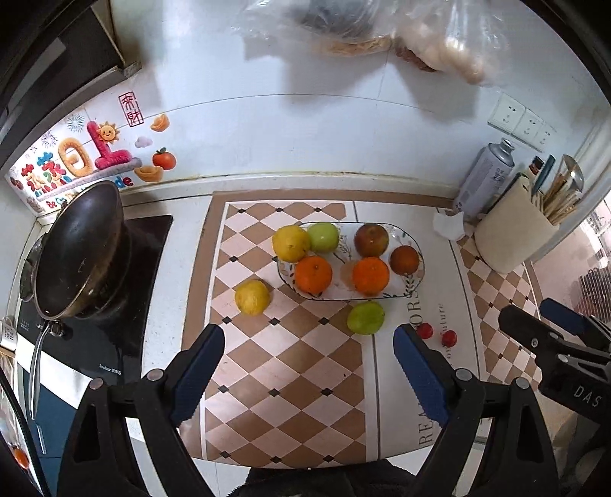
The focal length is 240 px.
Does the gap between the lens and the spot at pixel 283,75 exceed 5 in? Return JSON. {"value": true}
Quick one: depth of the spot at pixel 143,166, in inches? Return JSON. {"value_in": 17}
From this vantage point, how far off is the spot at pixel 314,272, in inches? Return JSON. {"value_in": 14}
